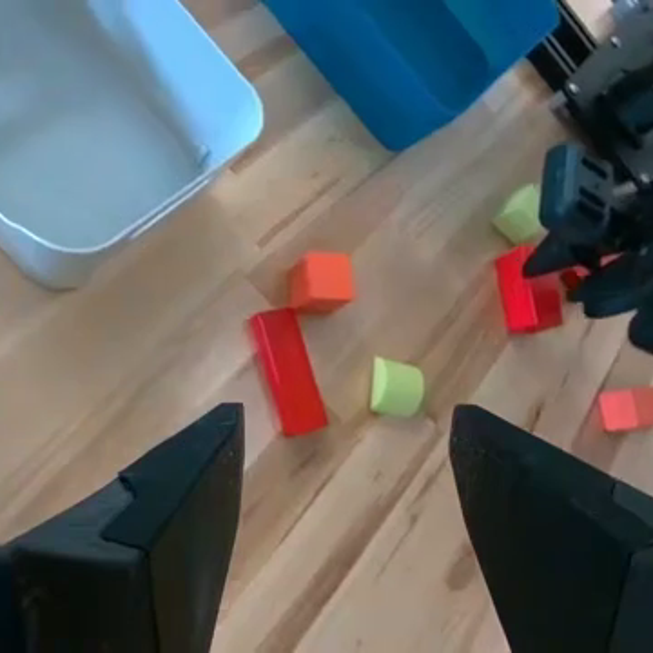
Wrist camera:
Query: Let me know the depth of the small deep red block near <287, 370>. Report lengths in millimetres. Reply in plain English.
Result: Approximately 347 mm.
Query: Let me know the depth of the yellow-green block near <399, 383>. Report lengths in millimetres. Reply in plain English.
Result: Approximately 374 mm.
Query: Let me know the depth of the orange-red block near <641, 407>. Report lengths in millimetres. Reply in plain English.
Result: Approximately 450 mm.
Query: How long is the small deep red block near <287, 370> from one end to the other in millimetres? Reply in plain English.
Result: around 74 mm
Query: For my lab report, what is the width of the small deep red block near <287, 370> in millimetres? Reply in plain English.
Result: Roughly 28 mm.
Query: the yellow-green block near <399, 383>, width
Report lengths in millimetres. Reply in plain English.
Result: Maybe 35 mm.
